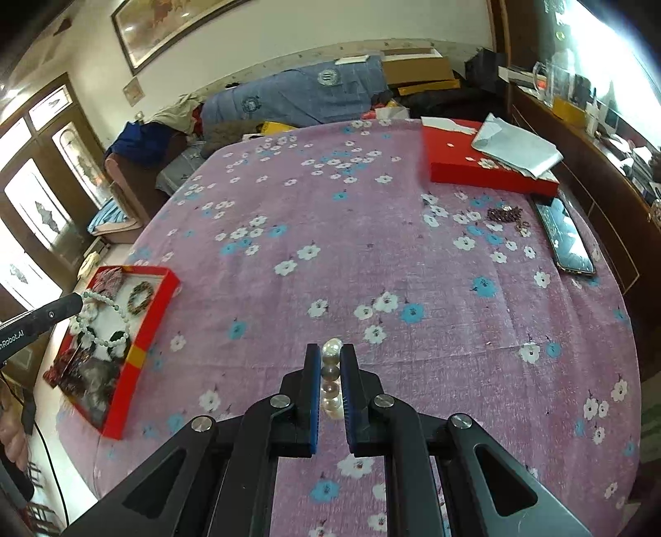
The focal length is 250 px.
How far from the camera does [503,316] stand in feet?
0.683

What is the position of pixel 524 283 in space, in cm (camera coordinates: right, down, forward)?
(22.1, -0.2, 22.0)

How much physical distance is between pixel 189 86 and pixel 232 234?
7.582 ft

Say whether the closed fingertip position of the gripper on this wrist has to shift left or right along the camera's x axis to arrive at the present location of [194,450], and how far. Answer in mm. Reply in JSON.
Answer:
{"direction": "left", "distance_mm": 35}

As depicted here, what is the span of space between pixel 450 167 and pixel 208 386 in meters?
0.429

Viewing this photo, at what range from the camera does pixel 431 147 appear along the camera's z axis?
0.355 metres

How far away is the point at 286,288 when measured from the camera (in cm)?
28.7

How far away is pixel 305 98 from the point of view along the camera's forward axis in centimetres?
126.6

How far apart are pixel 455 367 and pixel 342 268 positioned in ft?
0.527

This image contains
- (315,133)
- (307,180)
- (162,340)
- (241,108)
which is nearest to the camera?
(162,340)

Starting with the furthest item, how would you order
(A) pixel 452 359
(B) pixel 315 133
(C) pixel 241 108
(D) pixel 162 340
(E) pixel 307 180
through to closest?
1. (C) pixel 241 108
2. (B) pixel 315 133
3. (E) pixel 307 180
4. (D) pixel 162 340
5. (A) pixel 452 359

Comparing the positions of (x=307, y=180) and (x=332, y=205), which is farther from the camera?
(x=307, y=180)

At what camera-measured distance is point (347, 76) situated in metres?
1.116

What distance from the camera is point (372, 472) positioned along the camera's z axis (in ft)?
0.526

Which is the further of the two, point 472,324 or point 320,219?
point 320,219

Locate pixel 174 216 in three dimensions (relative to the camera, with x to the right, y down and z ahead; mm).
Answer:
(-333, -151, 469)

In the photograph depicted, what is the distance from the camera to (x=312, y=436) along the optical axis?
0.063 meters

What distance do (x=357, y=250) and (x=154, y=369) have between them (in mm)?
298

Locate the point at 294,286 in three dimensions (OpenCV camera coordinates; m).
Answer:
(-0.036, 0.002, 0.287)

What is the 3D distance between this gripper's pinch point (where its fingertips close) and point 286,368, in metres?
0.117

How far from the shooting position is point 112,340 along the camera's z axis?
28.0 cm

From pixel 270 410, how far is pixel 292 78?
178.9 centimetres

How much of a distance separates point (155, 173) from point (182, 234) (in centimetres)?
159.9

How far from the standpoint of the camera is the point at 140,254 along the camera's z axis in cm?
41.4

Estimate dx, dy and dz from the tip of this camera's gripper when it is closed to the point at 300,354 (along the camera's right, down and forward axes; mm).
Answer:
(-25, 30, 107)

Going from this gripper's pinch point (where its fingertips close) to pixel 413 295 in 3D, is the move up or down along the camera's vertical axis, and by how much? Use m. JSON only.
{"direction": "up", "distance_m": 0.025}

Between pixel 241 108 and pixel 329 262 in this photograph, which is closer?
pixel 329 262
